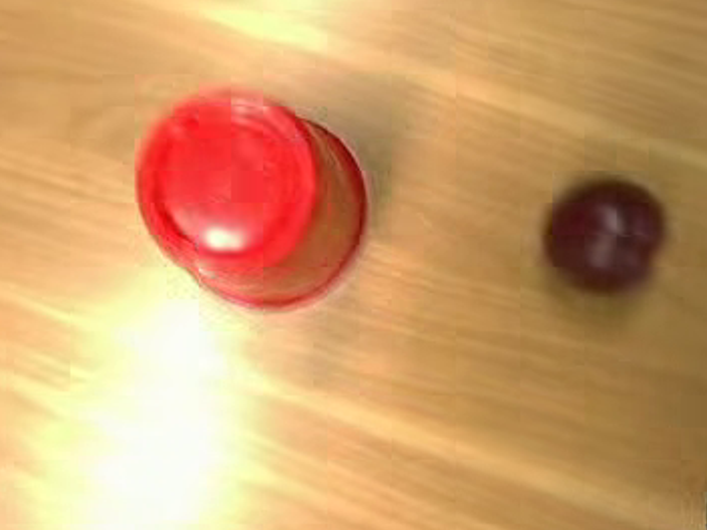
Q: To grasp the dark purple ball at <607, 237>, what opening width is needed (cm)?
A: 4.6 cm
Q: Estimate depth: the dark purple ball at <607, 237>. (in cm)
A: 32.1 cm
